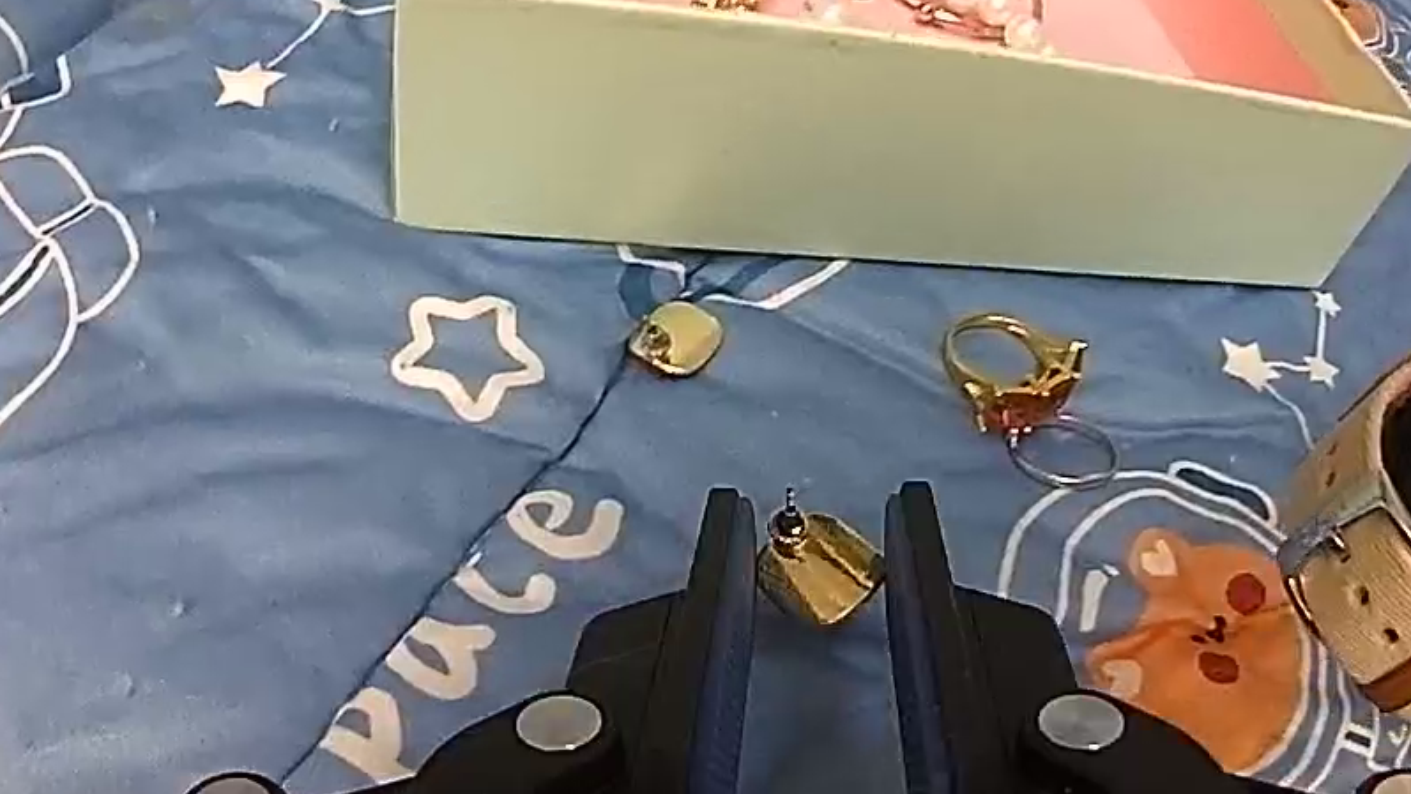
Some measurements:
Looking at this photo, which side of the gold clasp charm holds the matching square earring, left or right?
Answer: Left
Should a rope on the gold clasp charm be pulled rightwards to centre it in the frame?
Answer: No
